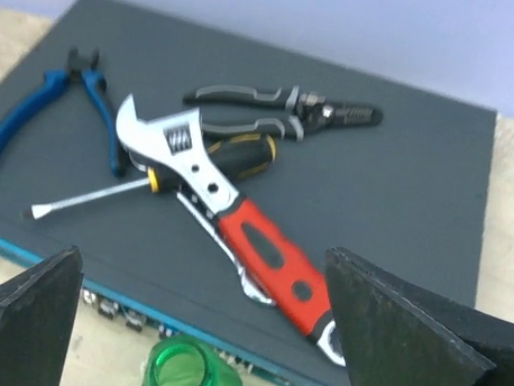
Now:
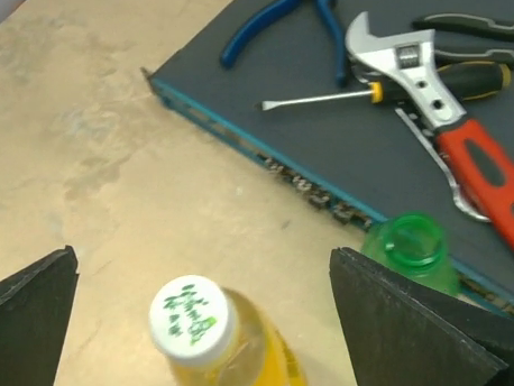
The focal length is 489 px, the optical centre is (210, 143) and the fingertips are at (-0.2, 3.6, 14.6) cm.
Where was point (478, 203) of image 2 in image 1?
[263, 287]
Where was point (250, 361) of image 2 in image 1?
out of view
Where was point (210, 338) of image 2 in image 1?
out of view
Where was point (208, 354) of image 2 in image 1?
out of view
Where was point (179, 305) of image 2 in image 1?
out of view
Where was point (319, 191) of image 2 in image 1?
[106, 300]
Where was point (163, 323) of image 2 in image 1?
out of view
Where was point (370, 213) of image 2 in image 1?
[160, 318]
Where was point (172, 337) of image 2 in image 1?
out of view
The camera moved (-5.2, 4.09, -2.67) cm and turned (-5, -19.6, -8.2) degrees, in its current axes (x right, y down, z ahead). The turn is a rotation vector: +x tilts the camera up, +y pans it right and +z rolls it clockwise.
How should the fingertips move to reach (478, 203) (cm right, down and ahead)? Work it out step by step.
In image 1: (263, 287)
Lens distortion: small
Corrected for the turn = (263, 287) rotated by (5, 19.6, 8.2) degrees = (421, 272)
Shift in y = 272 - 203 = 69 px
Pixels from centre = 272 - 143 = 129 px
Depth = (focal length * move down - pixels from centre * move ahead) / shift = (489 * 4.09 - 129 * (-2.67)) / 69 = (2000.01 - (-344.43)) / 69 = 2344.44 / 69 = 34.0 cm
Right of the camera ~ 18.9 cm
Down from the camera ~ 4.2 cm
Offset = (right, down, depth) - fingertips = (18.9, 4.2, 34.0) - (-0.2, 3.6, 14.6) = (19.1, 0.6, 19.4) cm
Is that point where the fingertips would close? no
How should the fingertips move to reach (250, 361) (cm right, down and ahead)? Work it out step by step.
In image 1: out of view, so can't triangulate
Estimated depth ~ 19.2 cm
Right of the camera = (x - centre x) * depth / focal length = (250 - 210) * 19.2 / 489 = 1.6 cm
Down from the camera = (y - centre y) * depth / focal length = (361 - 143) * 19.2 / 489 = 8.6 cm
Offset = (right, down, depth) - fingertips = (1.6, 8.6, 19.2) - (-0.2, 3.6, 14.6) = (1.8, 5.0, 4.6) cm
Is that point where the fingertips would close? no
